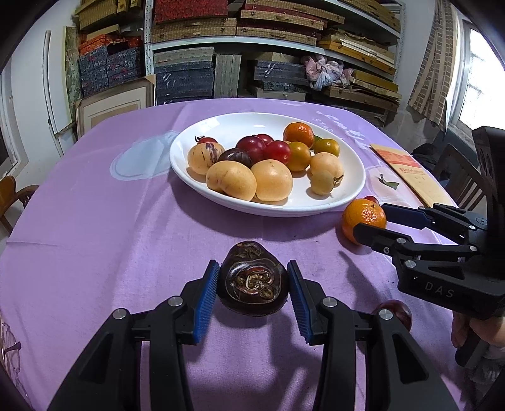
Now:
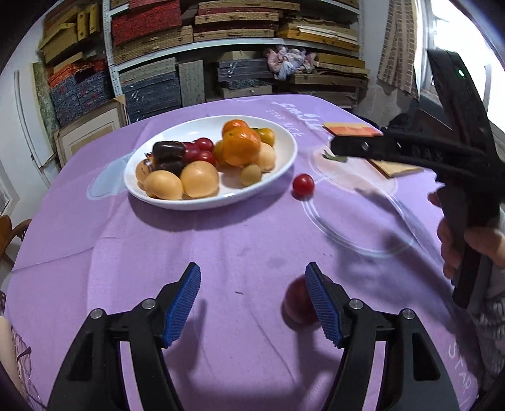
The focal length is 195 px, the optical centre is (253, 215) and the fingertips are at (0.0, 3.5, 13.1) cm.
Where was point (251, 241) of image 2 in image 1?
[325, 261]
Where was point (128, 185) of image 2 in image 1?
[180, 170]
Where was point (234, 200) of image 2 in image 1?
[313, 213]
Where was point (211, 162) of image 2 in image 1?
[284, 164]
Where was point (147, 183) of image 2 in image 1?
[214, 173]
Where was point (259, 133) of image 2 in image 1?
[324, 142]
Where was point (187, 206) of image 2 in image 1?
[254, 210]
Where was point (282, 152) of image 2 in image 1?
[348, 168]
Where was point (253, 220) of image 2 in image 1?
[325, 237]
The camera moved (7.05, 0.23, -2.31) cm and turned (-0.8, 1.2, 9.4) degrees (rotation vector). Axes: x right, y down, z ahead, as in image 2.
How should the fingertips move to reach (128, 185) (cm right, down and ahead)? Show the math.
Match in image 1: (180, 170)
Lens distortion: too large to triangulate
Depth by eye: about 20.6 cm
Right of the camera: about -15.8 cm
Down from the camera: about -3.8 cm
From the fingertips = (right, down, depth) - fingertips = (-15.8, -3.8, 20.6) - (0.0, 3.5, 13.1) = (-15.8, -7.3, 7.5) cm
Between the fingers? no
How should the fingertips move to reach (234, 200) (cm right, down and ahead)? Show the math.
Match in image 1: (313, 213)
Lens distortion: small
Without the rotation = (313, 213) rotated by (0.8, -1.2, -9.4) degrees = (307, 201)
Parallax in x = 307 - 234 = 73 px
Pixels from centre = 307 - 253 = 54 px
Depth = (focal length * move right - pixels from centre * move ahead) / parallax = (195 * 7.05 - 54 * (-2.31)) / 73 = (1374.75 - (-124.74)) / 73 = 1499.49 / 73 = 20.5 cm
Right of the camera = (x - centre x) * depth / focal length = (234 - 253) * 20.5 / 195 = -2.0 cm
Down from the camera = (y - centre y) * depth / focal length = (200 - 215) * 20.5 / 195 = -1.6 cm
From the fingertips = (right, down, depth) - fingertips = (-2.0, -1.6, 20.5) - (0.0, 3.5, 13.1) = (-2.0, -5.1, 7.4) cm
Between the fingers? no
